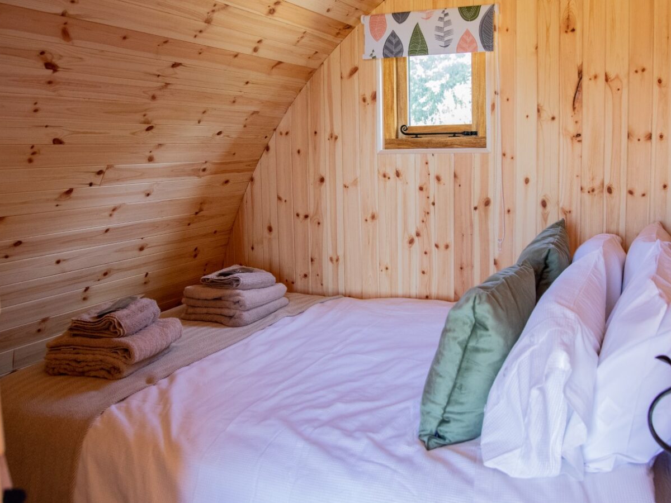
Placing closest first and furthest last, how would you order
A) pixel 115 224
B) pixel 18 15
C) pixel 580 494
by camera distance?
pixel 580 494
pixel 18 15
pixel 115 224

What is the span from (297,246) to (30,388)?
1.76 metres

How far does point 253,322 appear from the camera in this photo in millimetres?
3032

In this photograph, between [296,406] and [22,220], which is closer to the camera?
[296,406]

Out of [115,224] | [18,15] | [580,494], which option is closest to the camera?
[580,494]

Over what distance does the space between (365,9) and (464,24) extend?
18.4 inches

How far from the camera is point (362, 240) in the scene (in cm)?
363

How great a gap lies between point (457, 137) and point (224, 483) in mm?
2137

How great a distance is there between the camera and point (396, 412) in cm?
201

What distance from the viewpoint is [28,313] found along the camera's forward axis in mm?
2874

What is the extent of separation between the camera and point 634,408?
58.7 inches

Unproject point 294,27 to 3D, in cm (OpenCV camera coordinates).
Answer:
(-17, -93, 302)

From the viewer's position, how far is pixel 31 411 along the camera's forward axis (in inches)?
81.9

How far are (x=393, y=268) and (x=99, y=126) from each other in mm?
1609

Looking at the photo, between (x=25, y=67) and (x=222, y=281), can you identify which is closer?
(x=25, y=67)

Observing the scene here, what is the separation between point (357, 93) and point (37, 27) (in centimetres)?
177

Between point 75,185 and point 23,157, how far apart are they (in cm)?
32

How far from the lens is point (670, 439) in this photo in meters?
1.48

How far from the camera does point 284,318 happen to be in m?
3.09

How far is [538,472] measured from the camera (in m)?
1.56

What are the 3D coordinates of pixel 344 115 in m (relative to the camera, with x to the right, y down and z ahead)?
(0.05, -0.66, 3.56)

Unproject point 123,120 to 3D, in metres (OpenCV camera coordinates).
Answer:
(-0.76, -0.47, 2.61)

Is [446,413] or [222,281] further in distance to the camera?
[222,281]
